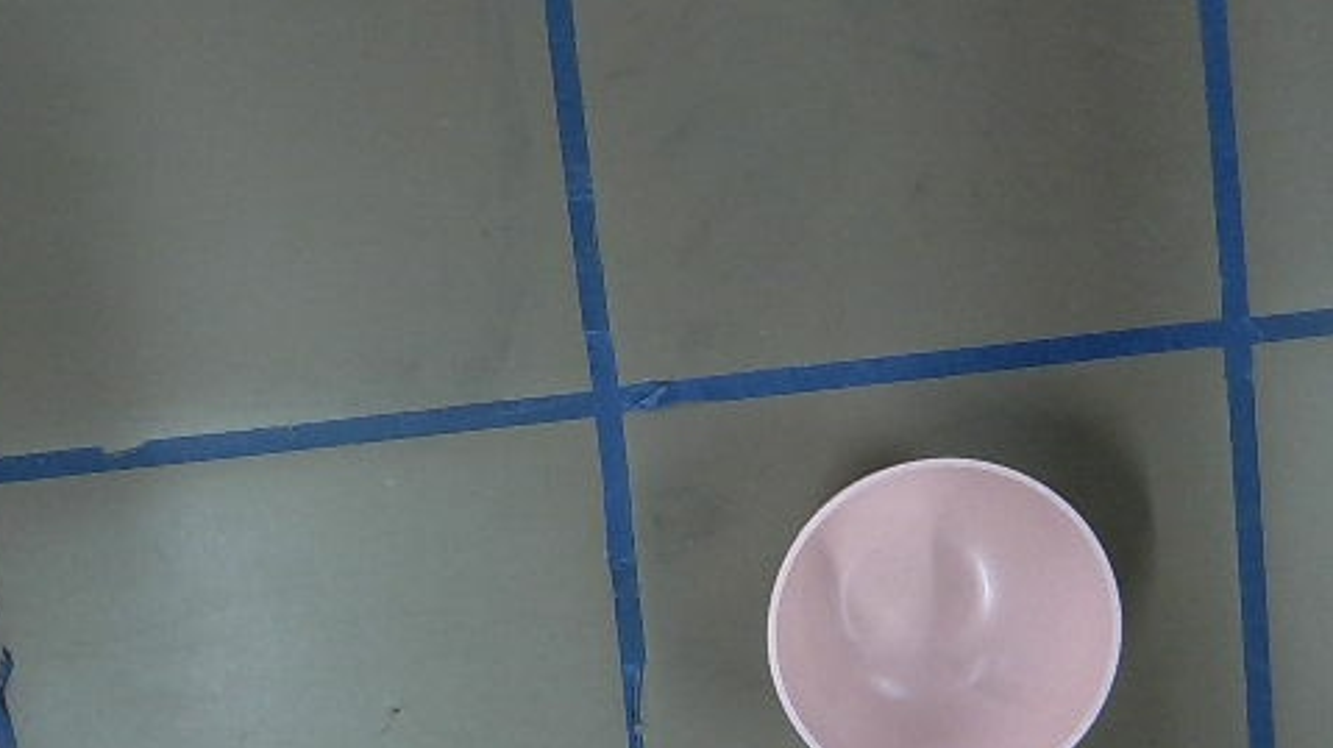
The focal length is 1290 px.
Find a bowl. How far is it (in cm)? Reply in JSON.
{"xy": [944, 607], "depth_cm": 48.8}
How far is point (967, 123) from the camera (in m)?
0.474
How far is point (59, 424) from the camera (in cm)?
48.4
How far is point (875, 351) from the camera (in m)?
0.483
